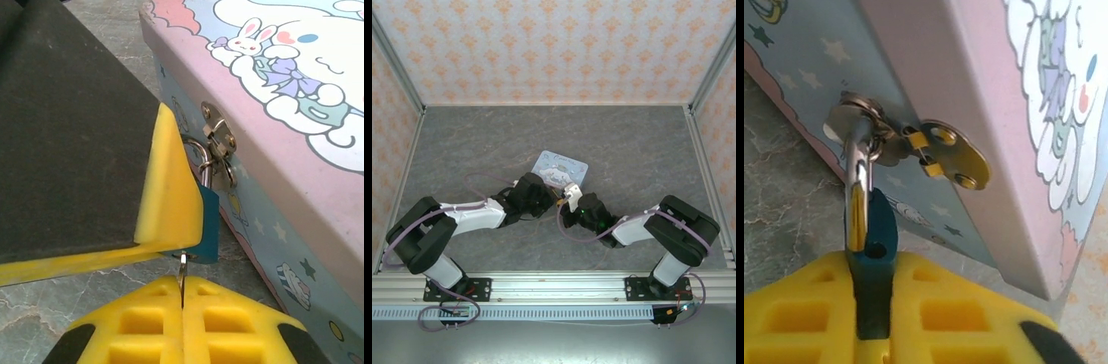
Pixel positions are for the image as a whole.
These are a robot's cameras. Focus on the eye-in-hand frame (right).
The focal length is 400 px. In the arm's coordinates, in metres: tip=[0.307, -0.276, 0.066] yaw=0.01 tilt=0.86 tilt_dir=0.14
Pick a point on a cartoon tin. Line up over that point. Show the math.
Cartoon tin: pixel (953, 11)
Going straight down, the gripper lands at: (749, 204)
Offset right in the image ≈ -0.005 m, ignoring height (the point only appears right of the landing spot because of the viewpoint)
Offset up in the image ≈ 0.061 m
Image right, in the arm's axes = (cos(yaw), sin(yaw)) = (cos(0.01), sin(0.01)) = (1.000, 0.010)
Image up, in the arm's axes = (-sin(yaw), cos(yaw)) = (-0.010, 1.000)
Move = offset right × image right + offset up × image up = -0.005 × (1.000, 0.010) + 0.061 × (-0.010, 1.000) = (-0.006, 0.061) m
Target = tip + move = (0.307, -0.276) + (-0.006, 0.061) = (0.301, -0.215) m
Distance to move = √((-0.006)² + 0.061²) = 0.061 m
Lined up before the move (within 0.02 m)? 0.061 ≥ 0.02, so no
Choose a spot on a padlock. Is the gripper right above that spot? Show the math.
Padlock: pixel (877, 240)
Going straight down, the gripper lands at: (749, 204)
Offset right in the image ≈ -0.005 m, ignoring height (the point only appears right of the landing spot because of the viewpoint)
Offset up in the image ≈ 0.016 m, ignoring height (the point only appears below the landing spot because of the viewpoint)
Image right, in the arm's axes = (cos(yaw), sin(yaw)) = (cos(0.01), sin(0.01)) = (1.000, 0.010)
Image up, in the arm's axes = (-sin(yaw), cos(yaw)) = (-0.010, 1.000)
Move = offset right × image right + offset up × image up = -0.005 × (1.000, 0.010) + 0.016 × (-0.010, 1.000) = (-0.005, 0.016) m
Target = tip + move = (0.307, -0.276) + (-0.005, 0.016) = (0.302, -0.260) m
Distance to move = √((-0.005)² + 0.016²) = 0.017 m
Lined up (within 0.02 m)? 0.017 < 0.02, so yes
